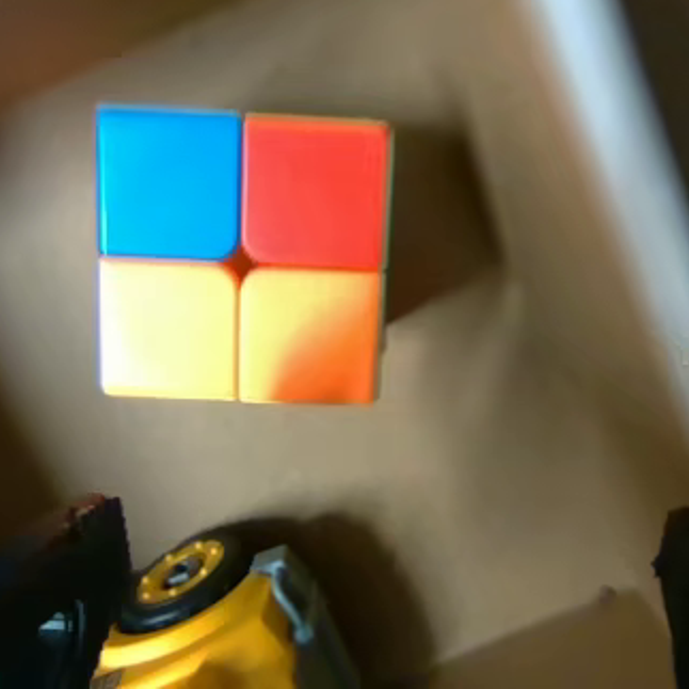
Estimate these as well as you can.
gripper advance needed to reach the multicoloured puzzle cube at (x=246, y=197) (millimeters) = 32
Vertical direction from the gripper axis to the multicoloured puzzle cube in wrist view = up
the multicoloured puzzle cube left-right offset from the jaws (millimeters) = left 22
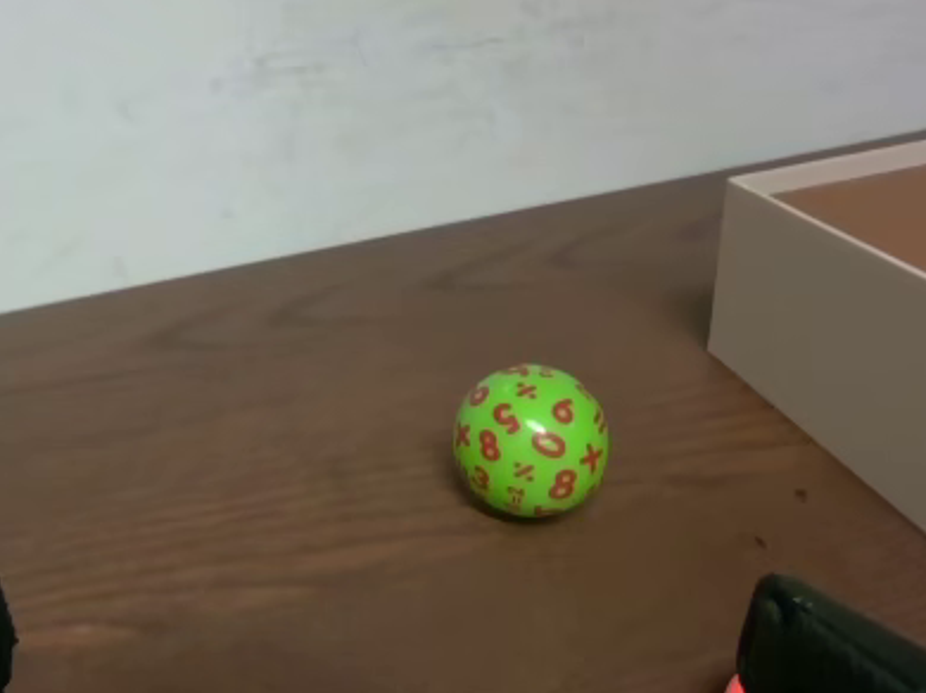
gripper advance needed to reach the green numbered ball (millimeters) = 191
the green numbered ball left-right offset from the jaws (millimeters) = right 69
